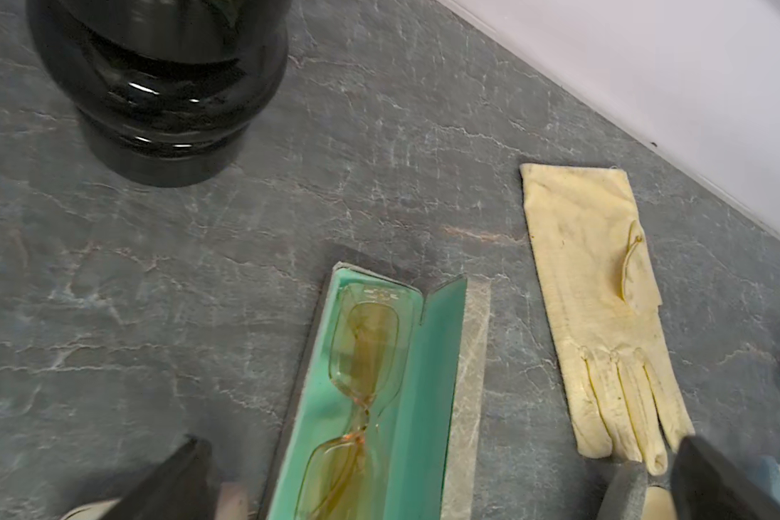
Q: How much reach is still needed along the approach axis to get level with the black vase at (159, 37) in metres? Return JSON.
A: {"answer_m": 0.105}
Q: Does reaching the black vase at (159, 37) mean moving the hand left or right? Return JSON.
A: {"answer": "left"}
Q: How far forward is the soiled cream glove at (596, 275), measured from the fingertips along where the gripper points in metres? Return JSON.
A: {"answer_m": 0.287}
Q: sideways offset the soiled cream glove at (596, 275) vs gripper
In metres, please. Return JSON. Use signs: + is right.
A: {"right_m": 0.146}
